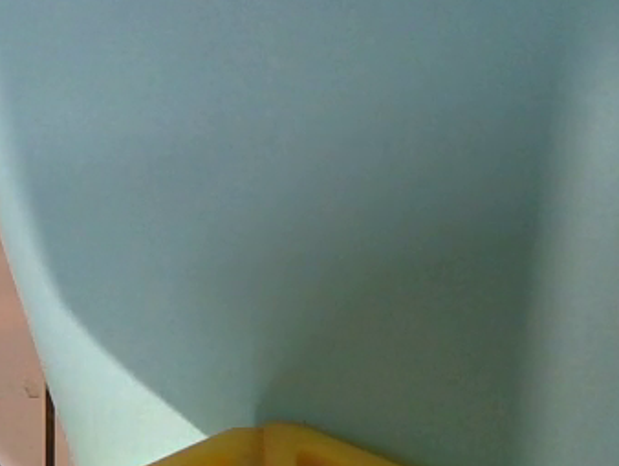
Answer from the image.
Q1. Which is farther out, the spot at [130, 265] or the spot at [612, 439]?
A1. The spot at [130, 265] is deeper.

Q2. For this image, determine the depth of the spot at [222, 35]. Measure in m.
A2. That's 0.083m.

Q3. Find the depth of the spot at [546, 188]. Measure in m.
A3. The camera is 0.064m from the spot at [546, 188].

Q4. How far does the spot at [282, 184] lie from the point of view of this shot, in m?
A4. That's 0.083m.

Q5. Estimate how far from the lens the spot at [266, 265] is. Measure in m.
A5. About 0.088m from the camera.

